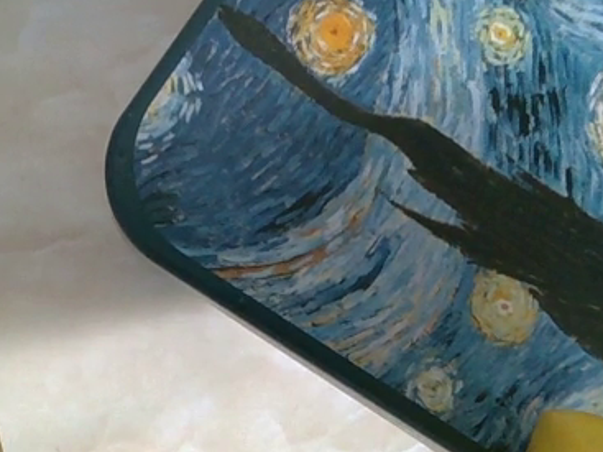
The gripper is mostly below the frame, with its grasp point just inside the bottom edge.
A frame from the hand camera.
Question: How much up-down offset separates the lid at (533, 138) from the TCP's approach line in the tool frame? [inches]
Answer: 0.8 inches up.

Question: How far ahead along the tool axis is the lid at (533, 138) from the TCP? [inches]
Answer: Approx. 2.8 inches.

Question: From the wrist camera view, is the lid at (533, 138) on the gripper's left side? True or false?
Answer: False.

